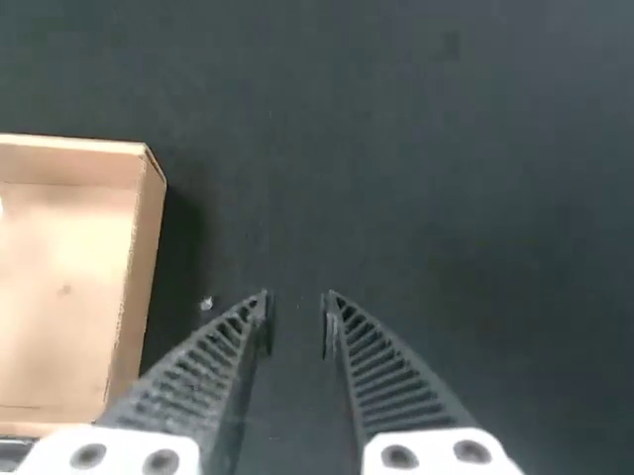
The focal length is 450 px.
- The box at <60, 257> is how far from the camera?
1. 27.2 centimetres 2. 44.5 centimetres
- 1
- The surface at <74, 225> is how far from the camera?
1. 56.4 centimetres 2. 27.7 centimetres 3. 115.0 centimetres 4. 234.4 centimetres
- 2
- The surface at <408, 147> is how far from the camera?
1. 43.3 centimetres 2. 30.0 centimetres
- 2
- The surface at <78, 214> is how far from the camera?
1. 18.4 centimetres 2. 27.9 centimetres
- 2
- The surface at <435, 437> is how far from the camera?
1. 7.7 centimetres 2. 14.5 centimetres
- 1
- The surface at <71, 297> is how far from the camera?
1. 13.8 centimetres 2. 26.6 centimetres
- 2
